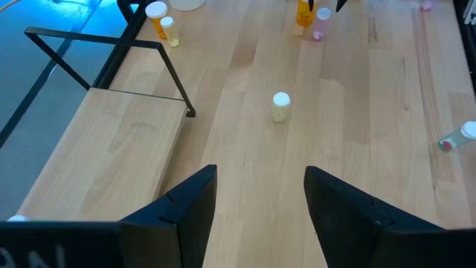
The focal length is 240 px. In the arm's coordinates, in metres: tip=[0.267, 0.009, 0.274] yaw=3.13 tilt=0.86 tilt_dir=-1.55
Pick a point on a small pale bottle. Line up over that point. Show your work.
Small pale bottle: pixel (281, 100)
Spot straight below the gripper: (255, 241)
Gap right in the image ≈ 0.049 m
Gap up in the image ≈ 0.206 m
Image right, in the arm's axes = (cos(yaw), sin(yaw)) = (cos(3.13), sin(3.13)) = (-1.000, 0.012)
Image up, in the arm's axes = (-sin(yaw), cos(yaw)) = (-0.012, -1.000)
Move = gap right · image right + gap up · image up = 0.049 · (-1.000, 0.012) + 0.206 · (-0.012, -1.000) = (-0.051, -0.205) m
Goal = tip + move = (0.267, 0.009) + (-0.051, -0.205) = (0.216, -0.196) m
Length of the move = √((-0.051)² + (-0.205)²) = 0.211 m
Lined up to begin with (within 0.02 m)? 0.211 ≥ 0.02, so no
